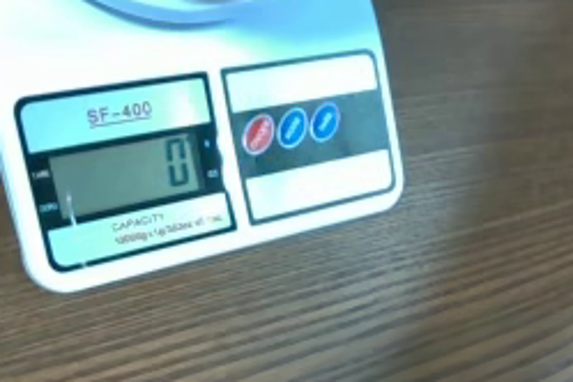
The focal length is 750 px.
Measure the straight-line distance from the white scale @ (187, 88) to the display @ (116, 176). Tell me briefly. A string stretched from the white scale @ (187, 88) to the display @ (116, 176) would measure 0.040 m.
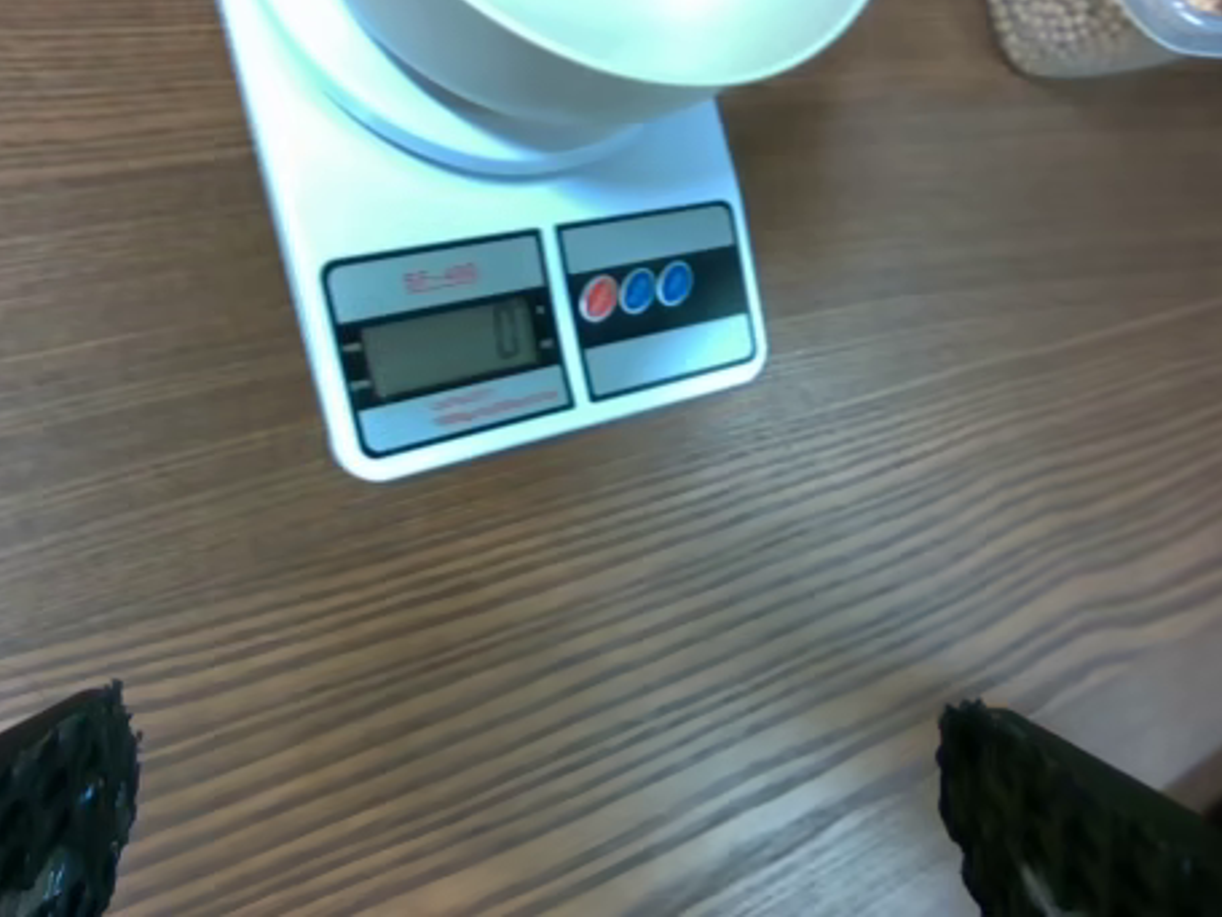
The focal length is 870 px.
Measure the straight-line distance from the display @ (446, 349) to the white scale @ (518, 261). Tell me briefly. A string stretched from the display @ (446, 349) to the white scale @ (518, 261) would measure 0.035 m.
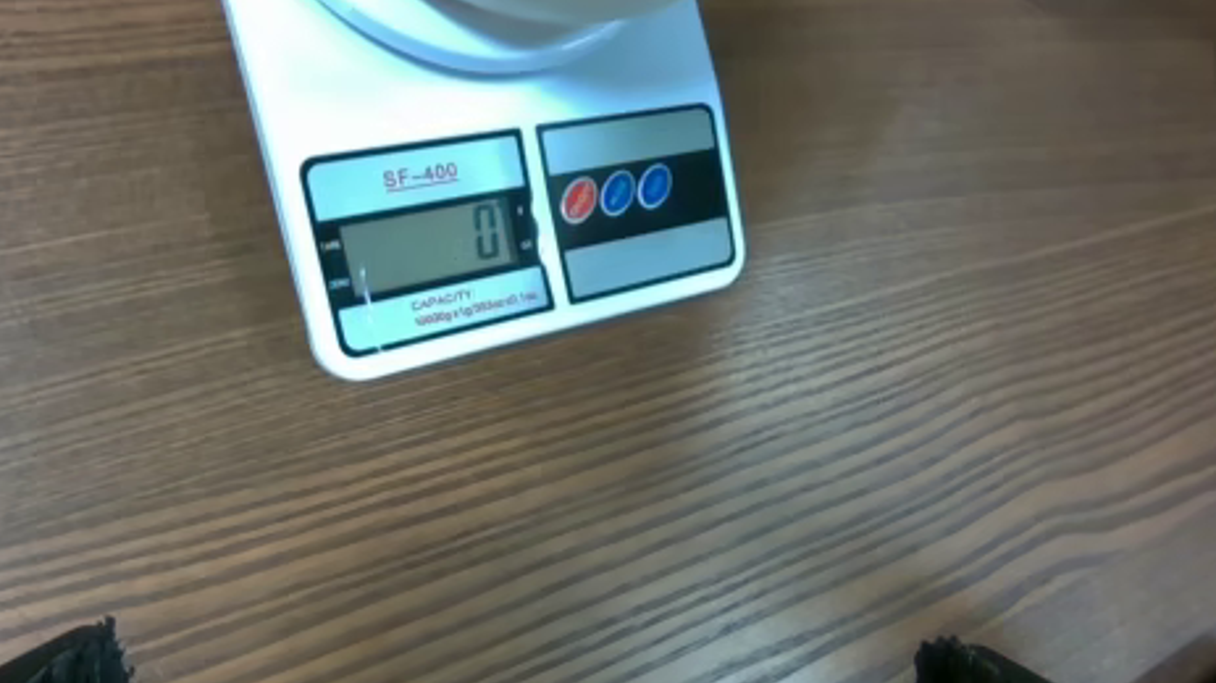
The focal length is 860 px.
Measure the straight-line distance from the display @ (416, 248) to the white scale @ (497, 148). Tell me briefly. A string stretched from the display @ (416, 248) to the white scale @ (497, 148) would measure 0.040 m.
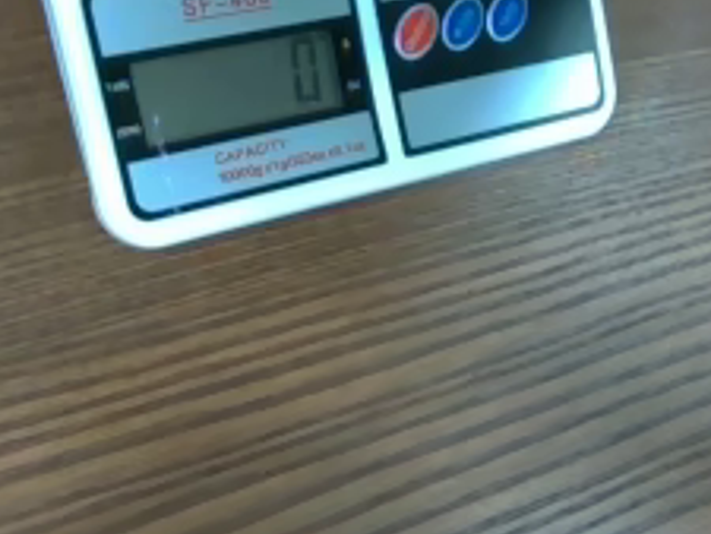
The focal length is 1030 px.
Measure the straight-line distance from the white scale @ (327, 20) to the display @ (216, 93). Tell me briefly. A string stretched from the white scale @ (327, 20) to the display @ (216, 93) would measure 0.034 m.
